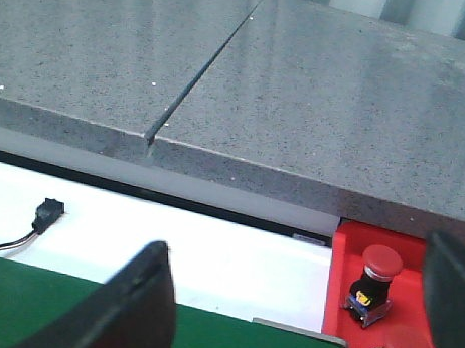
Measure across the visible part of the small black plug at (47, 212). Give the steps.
Physical size ≈ 3.8 cm
Endpoints: (32, 228), (58, 201)
Apparent size = √((58 − 32)² + (228 − 201)²) = 37 px
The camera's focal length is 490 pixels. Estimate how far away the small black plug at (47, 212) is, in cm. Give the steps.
Distance = focal length × physical size ÷ apparent size = 490 × 3.8 ÷ 37 = 50.3 cm
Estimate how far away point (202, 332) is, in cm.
37.3
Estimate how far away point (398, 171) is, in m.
0.578
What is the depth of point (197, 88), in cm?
63.6
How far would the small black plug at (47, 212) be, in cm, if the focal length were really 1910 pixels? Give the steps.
Distance = focal length × physical size ÷ apparent size = 1910 × 3.8 ÷ 37 = 196.2 cm
